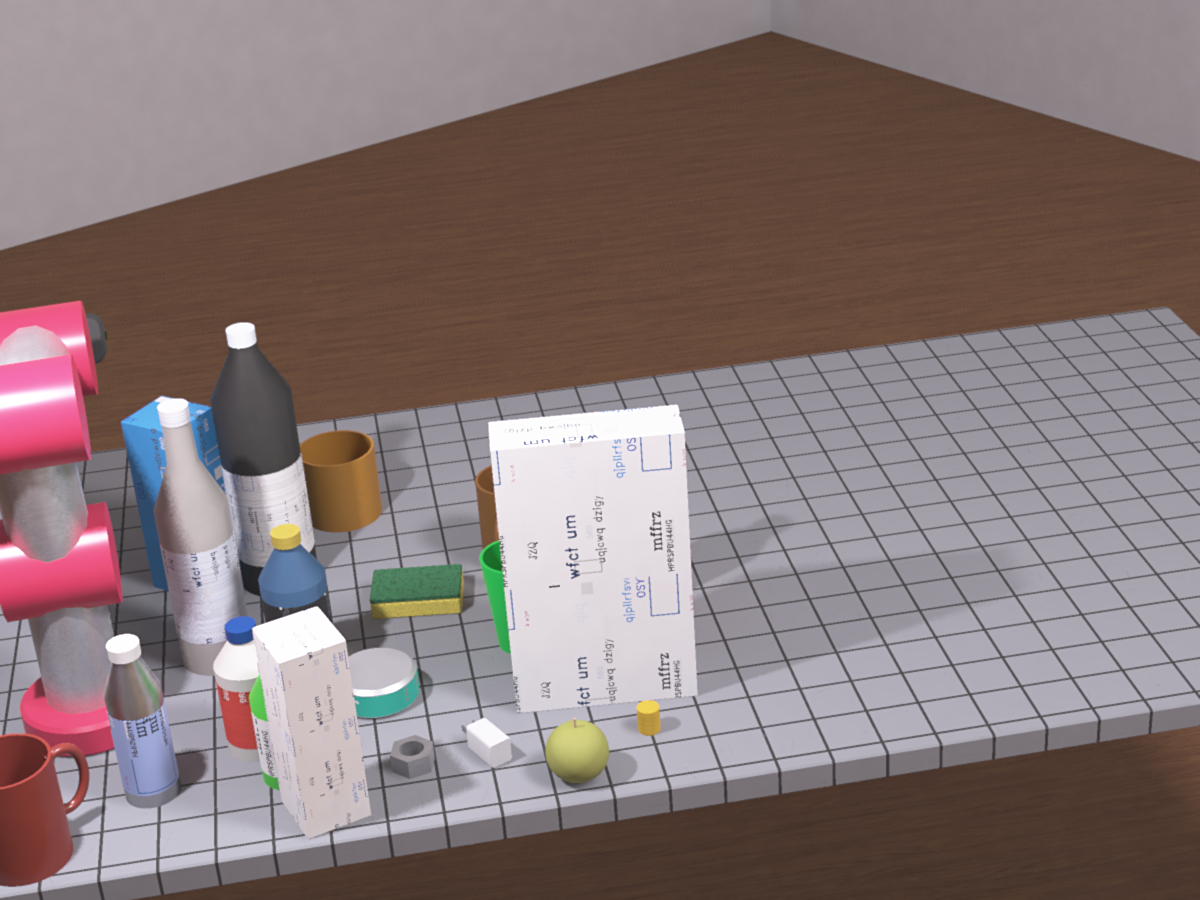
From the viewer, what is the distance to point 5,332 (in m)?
2.076

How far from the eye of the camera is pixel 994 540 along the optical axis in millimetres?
2270

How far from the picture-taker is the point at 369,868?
2869 millimetres

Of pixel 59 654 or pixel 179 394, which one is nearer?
pixel 59 654

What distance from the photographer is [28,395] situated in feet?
6.002

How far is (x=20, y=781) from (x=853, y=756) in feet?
2.586

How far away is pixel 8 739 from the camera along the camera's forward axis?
186.7 centimetres

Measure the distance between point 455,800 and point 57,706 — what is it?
1.406 ft

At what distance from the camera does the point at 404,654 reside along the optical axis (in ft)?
6.819

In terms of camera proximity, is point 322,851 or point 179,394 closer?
point 322,851

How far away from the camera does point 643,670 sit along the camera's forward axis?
2.021 metres

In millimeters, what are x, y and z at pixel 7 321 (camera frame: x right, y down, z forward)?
(-613, -133, 2085)

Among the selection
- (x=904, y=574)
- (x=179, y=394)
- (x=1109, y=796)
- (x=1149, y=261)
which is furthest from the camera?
(x=1149, y=261)

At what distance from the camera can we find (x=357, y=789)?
1.882 metres

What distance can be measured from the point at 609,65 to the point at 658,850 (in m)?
3.595

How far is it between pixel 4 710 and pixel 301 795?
0.425 m

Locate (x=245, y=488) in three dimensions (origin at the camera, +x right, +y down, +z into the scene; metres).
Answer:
(-0.386, 0.042, 2.198)
